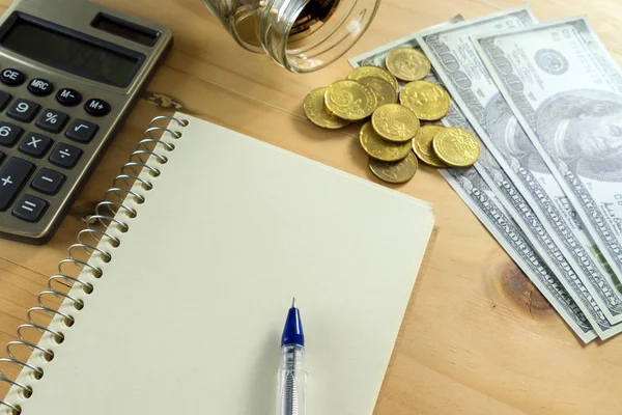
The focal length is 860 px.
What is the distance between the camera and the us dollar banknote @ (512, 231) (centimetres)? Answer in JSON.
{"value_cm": 32.2}
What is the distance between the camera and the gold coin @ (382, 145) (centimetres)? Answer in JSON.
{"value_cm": 33.3}
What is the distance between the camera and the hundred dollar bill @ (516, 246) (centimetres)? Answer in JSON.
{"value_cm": 31.9}
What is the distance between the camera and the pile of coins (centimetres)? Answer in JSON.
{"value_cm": 33.8}
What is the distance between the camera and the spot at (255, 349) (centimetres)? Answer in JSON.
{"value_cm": 28.2}
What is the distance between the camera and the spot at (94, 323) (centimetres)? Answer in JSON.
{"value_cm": 28.4}
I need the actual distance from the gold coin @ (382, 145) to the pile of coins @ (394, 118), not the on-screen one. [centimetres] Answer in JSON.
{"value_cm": 1.3}
